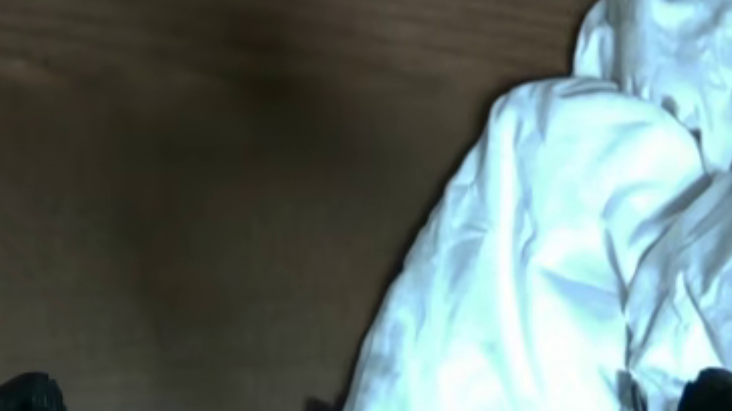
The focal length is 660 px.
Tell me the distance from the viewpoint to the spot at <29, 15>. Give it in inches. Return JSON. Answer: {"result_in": 12}
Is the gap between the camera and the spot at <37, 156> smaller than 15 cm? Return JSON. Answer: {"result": false}
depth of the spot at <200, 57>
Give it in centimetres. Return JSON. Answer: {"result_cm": 31}
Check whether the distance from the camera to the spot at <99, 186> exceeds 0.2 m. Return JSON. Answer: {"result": true}
